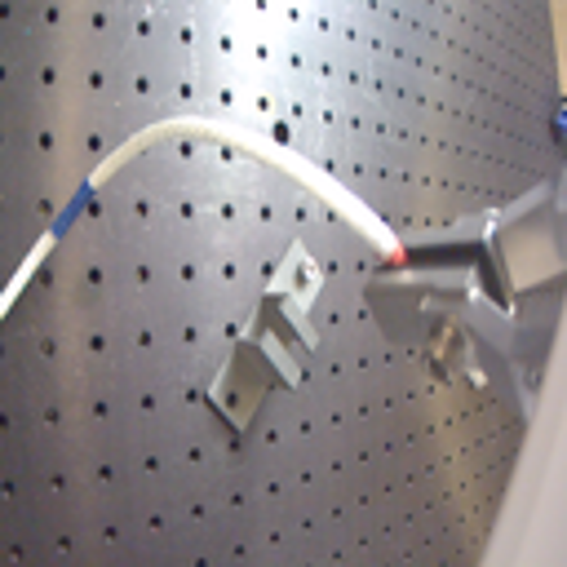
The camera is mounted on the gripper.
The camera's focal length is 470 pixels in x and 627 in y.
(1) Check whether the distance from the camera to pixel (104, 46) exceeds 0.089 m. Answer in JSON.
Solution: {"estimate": true}
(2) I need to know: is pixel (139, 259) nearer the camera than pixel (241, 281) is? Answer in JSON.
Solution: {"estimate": true}
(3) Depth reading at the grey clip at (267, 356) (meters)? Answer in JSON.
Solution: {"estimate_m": 0.234}
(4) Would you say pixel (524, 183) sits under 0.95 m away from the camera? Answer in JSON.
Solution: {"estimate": true}
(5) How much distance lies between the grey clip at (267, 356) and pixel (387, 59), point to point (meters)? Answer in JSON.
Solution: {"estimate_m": 0.200}
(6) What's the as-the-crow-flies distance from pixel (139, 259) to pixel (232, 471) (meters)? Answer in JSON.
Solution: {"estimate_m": 0.103}
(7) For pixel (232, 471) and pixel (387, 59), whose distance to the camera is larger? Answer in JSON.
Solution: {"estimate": "pixel (387, 59)"}
